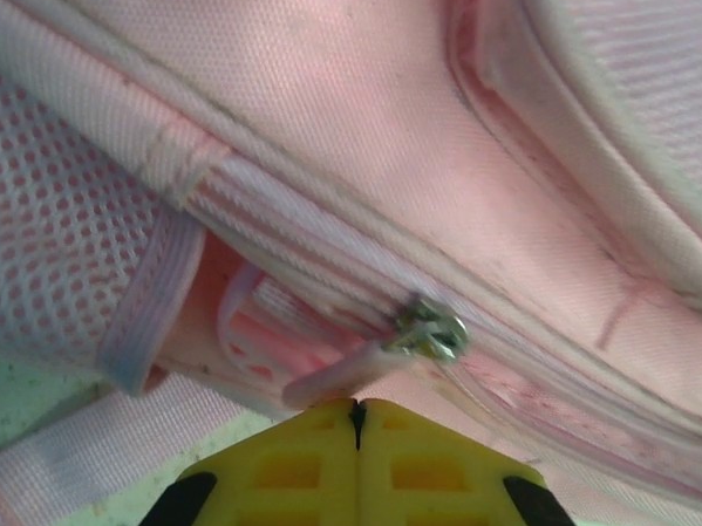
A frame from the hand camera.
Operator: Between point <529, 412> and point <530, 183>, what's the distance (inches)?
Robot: 1.9
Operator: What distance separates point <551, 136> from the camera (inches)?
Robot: 3.4
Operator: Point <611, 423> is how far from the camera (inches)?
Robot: 3.9
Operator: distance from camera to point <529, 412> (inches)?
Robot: 3.8
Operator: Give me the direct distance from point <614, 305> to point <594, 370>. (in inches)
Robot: 0.6
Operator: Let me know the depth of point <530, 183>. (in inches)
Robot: 3.7
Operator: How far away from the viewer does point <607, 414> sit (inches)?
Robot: 3.9
